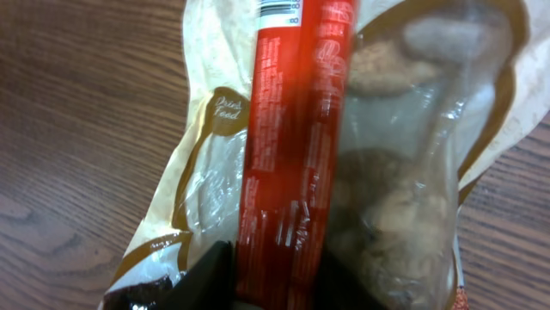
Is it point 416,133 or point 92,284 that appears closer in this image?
point 416,133

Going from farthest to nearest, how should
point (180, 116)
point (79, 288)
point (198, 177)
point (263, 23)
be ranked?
point (79, 288) → point (180, 116) → point (198, 177) → point (263, 23)

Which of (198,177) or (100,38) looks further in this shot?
(100,38)

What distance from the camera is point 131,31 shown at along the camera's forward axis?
14.7 centimetres

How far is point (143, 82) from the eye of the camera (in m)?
0.14

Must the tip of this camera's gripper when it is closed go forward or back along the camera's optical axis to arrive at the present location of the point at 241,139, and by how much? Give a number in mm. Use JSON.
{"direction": "forward", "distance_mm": 20}

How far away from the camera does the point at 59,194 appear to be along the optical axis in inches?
6.43

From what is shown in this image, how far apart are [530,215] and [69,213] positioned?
219 millimetres

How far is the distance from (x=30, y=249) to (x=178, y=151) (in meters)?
0.13

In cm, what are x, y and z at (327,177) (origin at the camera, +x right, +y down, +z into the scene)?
(1.6, 0.7, 8.0)

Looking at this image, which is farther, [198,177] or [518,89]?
[198,177]

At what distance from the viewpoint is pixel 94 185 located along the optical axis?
155mm

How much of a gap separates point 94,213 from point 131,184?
3.1cm

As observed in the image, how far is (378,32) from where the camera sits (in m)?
0.10

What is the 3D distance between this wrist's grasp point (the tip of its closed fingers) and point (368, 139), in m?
0.06

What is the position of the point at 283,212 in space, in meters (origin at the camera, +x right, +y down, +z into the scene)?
(0.003, 0.016, 0.077)

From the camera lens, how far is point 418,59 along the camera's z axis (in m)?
0.10

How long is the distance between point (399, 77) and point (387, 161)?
0.03 meters

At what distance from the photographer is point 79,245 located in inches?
6.26

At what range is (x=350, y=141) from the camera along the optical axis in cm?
10.7

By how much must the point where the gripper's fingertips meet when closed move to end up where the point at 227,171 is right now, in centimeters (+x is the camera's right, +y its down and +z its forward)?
(-1.8, -2.7, 2.0)

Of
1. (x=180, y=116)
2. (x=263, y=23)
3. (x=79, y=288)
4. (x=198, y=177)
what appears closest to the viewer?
(x=263, y=23)

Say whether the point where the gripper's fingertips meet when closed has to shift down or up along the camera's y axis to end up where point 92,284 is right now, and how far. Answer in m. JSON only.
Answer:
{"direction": "down", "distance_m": 0.039}

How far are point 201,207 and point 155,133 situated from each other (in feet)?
0.17

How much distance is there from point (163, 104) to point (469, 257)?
0.486ft

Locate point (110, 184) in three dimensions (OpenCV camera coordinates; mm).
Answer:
(-89, 17, 151)

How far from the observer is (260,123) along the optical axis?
0.08 meters
